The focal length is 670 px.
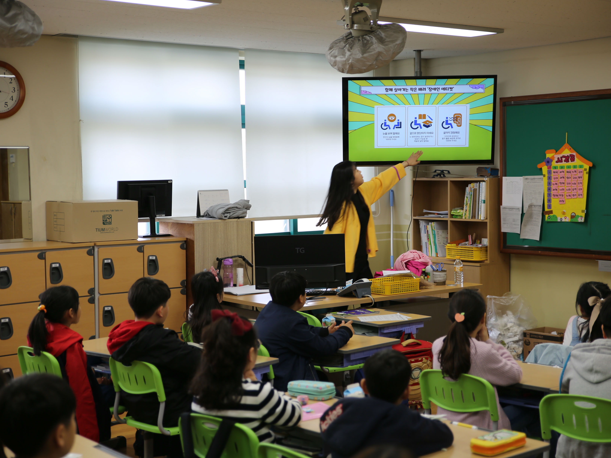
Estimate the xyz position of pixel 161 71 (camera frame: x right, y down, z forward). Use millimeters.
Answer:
(-1317, -1447, 6141)

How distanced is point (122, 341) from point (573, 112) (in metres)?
4.63

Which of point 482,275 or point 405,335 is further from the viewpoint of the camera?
point 482,275

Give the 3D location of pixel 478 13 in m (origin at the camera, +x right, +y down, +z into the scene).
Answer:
(1.32, -1.65, 5.06)

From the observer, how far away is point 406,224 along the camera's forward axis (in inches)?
294

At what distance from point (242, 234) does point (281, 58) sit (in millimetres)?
2081

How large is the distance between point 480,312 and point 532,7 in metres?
2.96

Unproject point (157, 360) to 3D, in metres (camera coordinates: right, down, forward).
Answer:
(-0.67, 0.59, 3.04)

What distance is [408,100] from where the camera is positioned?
6.47 meters

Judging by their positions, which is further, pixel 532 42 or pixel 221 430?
pixel 532 42

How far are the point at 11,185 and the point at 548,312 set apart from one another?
4982 mm

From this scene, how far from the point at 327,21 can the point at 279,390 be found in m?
3.15

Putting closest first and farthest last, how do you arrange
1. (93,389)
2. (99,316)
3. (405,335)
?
(93,389), (405,335), (99,316)

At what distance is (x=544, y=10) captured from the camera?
194 inches

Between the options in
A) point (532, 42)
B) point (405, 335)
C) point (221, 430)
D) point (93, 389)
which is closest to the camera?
point (221, 430)

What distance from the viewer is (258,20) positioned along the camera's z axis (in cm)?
524

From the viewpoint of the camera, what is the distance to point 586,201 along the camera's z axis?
5886mm

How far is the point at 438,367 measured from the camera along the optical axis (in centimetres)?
307

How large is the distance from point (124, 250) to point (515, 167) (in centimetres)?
370

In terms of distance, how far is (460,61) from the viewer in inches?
277

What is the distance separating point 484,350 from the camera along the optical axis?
283 centimetres

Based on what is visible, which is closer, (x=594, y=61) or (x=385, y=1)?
(x=385, y=1)

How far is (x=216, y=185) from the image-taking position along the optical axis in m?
6.44
